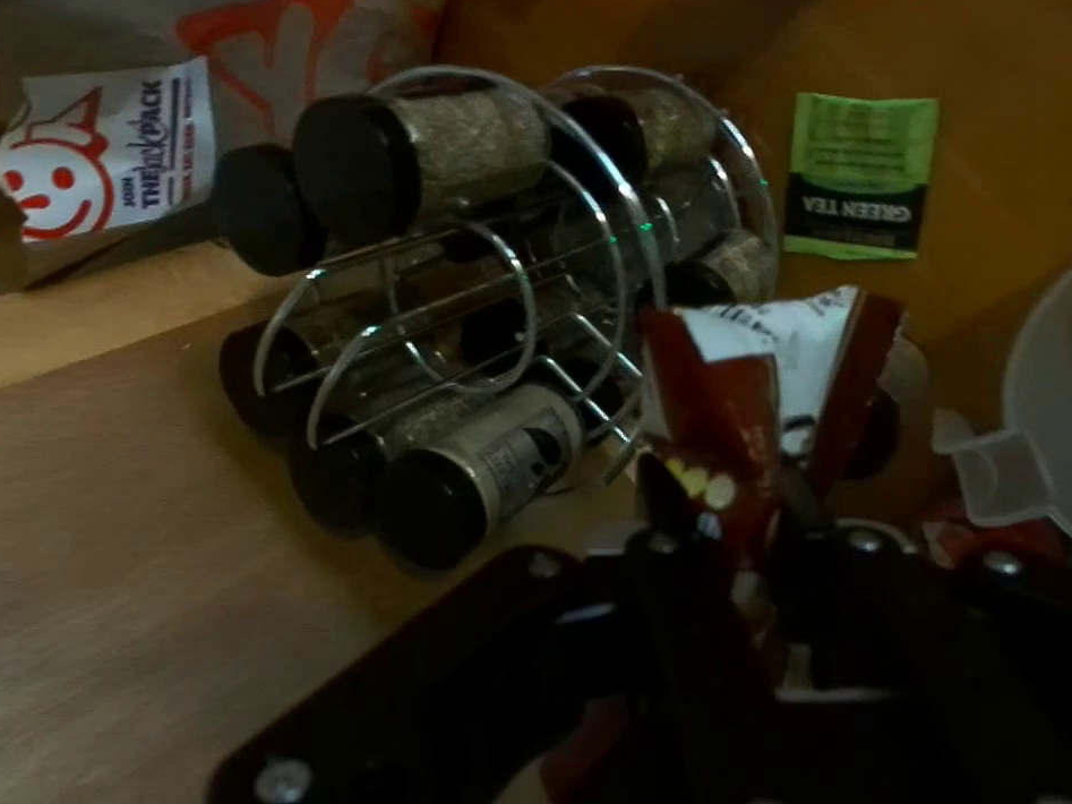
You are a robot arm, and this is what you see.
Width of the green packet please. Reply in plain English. Best guess: 0.064m.
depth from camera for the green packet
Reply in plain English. I'd estimate 0.394m.
